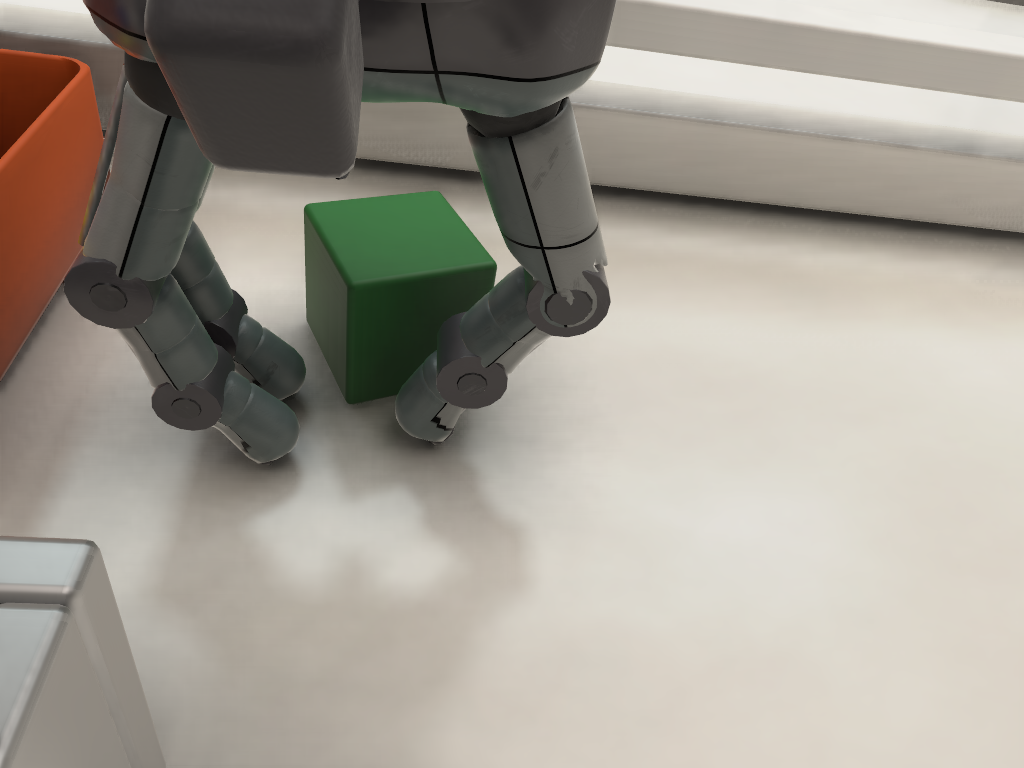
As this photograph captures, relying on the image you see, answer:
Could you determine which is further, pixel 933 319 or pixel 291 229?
pixel 933 319

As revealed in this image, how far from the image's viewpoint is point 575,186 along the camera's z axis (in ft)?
0.553

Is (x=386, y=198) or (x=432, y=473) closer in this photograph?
(x=432, y=473)

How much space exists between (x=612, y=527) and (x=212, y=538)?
10.0cm

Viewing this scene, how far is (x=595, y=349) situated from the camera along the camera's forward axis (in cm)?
26.9

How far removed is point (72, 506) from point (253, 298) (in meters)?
0.093

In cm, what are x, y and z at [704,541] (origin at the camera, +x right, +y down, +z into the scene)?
(5.1, 4.2, 21.3)

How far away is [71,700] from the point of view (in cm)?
10.1

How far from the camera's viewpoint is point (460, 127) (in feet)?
1.073

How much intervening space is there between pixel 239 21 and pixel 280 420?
140mm

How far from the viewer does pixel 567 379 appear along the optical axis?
0.837ft

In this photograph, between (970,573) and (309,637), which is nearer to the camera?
(309,637)

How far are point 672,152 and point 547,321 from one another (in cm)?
18.1

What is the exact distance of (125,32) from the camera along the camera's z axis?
128 millimetres

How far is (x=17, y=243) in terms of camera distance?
21.7cm

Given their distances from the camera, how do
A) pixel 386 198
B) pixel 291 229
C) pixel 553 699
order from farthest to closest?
pixel 291 229 → pixel 386 198 → pixel 553 699

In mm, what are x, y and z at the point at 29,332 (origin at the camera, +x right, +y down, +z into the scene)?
(-139, -15, 230)

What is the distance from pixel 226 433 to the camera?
20.0cm

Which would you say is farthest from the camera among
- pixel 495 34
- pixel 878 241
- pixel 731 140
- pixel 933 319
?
pixel 878 241

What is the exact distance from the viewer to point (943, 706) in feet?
0.612

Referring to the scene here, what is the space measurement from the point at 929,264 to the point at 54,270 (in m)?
0.340

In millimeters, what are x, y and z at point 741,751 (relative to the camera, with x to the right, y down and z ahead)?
(49, 79, 171)

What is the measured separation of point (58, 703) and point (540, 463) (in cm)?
14.5
